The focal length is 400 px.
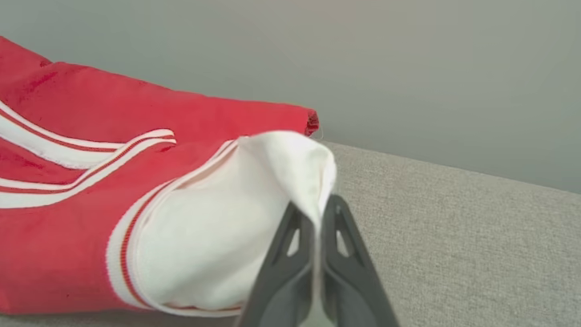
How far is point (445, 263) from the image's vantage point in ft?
0.759

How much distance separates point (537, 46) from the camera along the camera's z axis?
0.362m

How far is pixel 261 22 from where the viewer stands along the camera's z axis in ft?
1.480

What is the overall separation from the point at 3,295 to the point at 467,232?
263 millimetres

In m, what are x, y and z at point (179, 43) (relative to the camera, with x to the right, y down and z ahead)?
(-0.143, -0.153, 0.509)

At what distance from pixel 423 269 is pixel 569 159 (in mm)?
314

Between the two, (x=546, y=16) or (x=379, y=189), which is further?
(x=546, y=16)

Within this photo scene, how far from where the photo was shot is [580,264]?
235mm

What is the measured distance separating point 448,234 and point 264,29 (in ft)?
1.040

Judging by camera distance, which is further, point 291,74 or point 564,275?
point 291,74

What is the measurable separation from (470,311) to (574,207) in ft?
0.454

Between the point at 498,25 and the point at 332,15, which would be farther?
the point at 332,15

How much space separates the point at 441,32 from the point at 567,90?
0.139 meters

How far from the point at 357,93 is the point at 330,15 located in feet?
0.312

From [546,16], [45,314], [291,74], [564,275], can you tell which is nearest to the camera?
[45,314]

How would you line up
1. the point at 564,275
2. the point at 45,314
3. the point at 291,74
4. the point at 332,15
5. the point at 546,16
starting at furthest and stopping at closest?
the point at 291,74, the point at 332,15, the point at 546,16, the point at 564,275, the point at 45,314

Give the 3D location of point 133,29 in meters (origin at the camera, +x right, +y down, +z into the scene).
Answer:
(-0.205, -0.175, 0.519)

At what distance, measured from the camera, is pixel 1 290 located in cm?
19.3

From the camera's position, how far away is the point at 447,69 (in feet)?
1.346

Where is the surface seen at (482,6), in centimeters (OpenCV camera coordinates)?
(17.7, -14.5, 35.7)

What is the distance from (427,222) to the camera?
0.842 feet

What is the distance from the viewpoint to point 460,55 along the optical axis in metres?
0.396

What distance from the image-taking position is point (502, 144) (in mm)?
440
